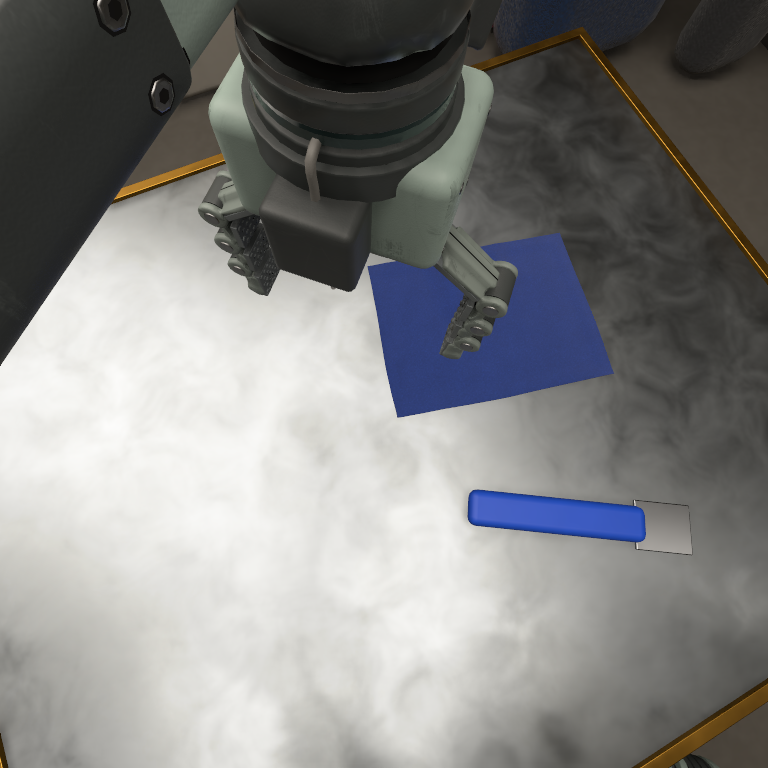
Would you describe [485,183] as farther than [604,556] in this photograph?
Yes

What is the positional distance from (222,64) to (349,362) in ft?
4.869

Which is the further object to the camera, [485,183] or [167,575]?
[485,183]

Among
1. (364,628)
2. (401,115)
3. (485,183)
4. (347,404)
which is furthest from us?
(485,183)

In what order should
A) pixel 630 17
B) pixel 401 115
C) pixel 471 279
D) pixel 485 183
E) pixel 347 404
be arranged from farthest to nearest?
pixel 630 17 > pixel 485 183 > pixel 347 404 > pixel 471 279 > pixel 401 115

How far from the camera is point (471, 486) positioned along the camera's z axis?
459mm

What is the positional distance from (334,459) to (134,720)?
10.83 inches

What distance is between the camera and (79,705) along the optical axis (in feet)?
1.298

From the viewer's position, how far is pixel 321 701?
403mm

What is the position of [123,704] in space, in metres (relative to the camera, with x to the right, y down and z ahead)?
(-0.223, 0.275, 0.397)

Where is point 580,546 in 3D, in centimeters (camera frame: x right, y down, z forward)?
(19.0, 15.7, 44.7)

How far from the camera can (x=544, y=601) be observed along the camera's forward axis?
43.2 cm

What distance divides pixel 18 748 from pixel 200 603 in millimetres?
176

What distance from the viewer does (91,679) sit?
0.401 metres

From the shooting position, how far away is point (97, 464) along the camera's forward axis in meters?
0.452

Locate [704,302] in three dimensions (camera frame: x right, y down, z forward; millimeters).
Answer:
(364, -93, 526)

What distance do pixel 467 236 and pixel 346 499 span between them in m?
0.310

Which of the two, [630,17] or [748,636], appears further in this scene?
[630,17]

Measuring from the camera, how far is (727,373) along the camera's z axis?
503 millimetres

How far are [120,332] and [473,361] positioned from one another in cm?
37.6

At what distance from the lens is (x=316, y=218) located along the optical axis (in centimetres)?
14.2

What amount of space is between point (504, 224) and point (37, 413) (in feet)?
1.773

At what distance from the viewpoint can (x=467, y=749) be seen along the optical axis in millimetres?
398
